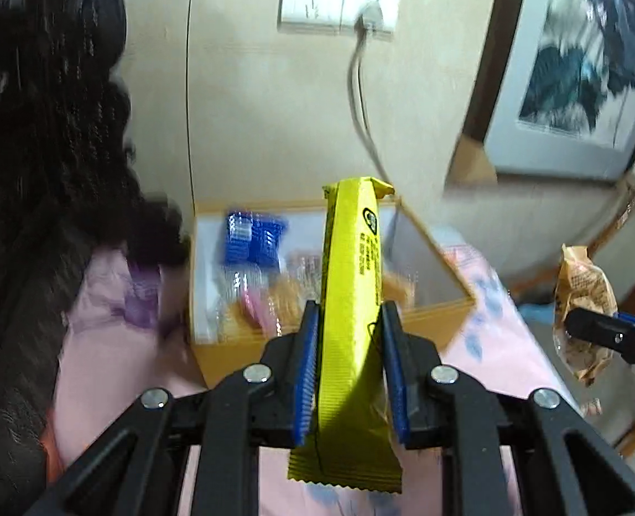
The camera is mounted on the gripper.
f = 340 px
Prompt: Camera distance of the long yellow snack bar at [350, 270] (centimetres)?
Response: 11.8 cm.

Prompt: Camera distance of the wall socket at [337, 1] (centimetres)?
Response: 37.3 cm.

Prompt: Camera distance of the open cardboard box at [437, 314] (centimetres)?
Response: 36.0 cm.

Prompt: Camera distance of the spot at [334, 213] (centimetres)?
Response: 13.4 cm.

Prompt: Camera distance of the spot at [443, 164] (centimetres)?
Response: 59.9 cm.

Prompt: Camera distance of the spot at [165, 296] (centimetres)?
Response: 48.4 cm.

